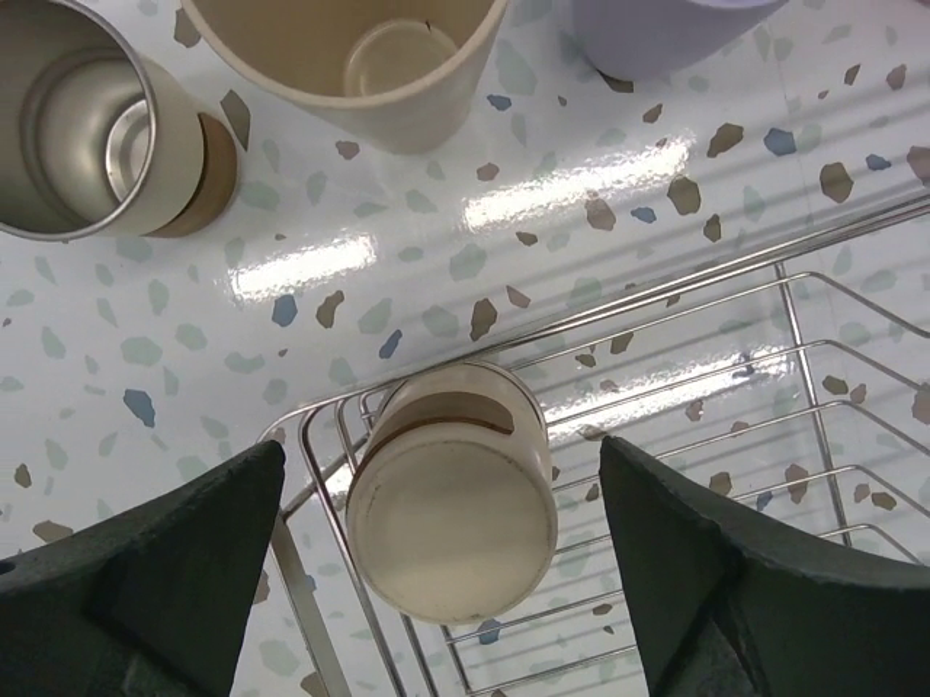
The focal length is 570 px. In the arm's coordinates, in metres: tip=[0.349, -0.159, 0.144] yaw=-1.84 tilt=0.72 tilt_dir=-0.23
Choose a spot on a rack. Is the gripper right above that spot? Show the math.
Rack: pixel (757, 275)
Where the gripper would land: (448, 425)
Offset right in the image ≈ 0.141 m
Offset up in the image ≈ 0.047 m
Image right, in the arm's axes = (cos(yaw), sin(yaw)) = (cos(-1.84), sin(-1.84)) = (-0.266, -0.964)
Image up, in the arm's axes = (-sin(yaw), cos(yaw)) = (0.964, -0.266)
Move = offset right × image right + offset up × image up = 0.141 × (-0.266, -0.964) + 0.047 × (0.964, -0.266) = (0.008, -0.148) m
New position = tip + move = (0.349, -0.159) + (0.008, -0.148) = (0.357, -0.307) m
Length of the move = √(0.008² + (-0.148)²) = 0.148 m
Lined up (within 0.02 m)? 0.148 ≥ 0.02, so no
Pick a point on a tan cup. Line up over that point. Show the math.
Tan cup: pixel (382, 68)
Where the gripper would land: (448, 425)
Offset right in the image ≈ -0.037 m
Offset up in the image ≈ 0.139 m
Image right, in the arm's axes = (cos(yaw), sin(yaw)) = (cos(-1.84), sin(-1.84)) = (-0.266, -0.964)
Image up, in the arm's axes = (-sin(yaw), cos(yaw)) = (0.964, -0.266)
Move = offset right × image right + offset up × image up = -0.037 × (-0.266, -0.964) + 0.139 × (0.964, -0.266) = (0.144, -0.001) m
New position = tip + move = (0.349, -0.159) + (0.144, -0.001) = (0.493, -0.160) m
Length of the move = √(0.144² + (-0.001)²) = 0.144 m
Lined up before moving (within 0.02 m)? 0.144 ≥ 0.02, so no
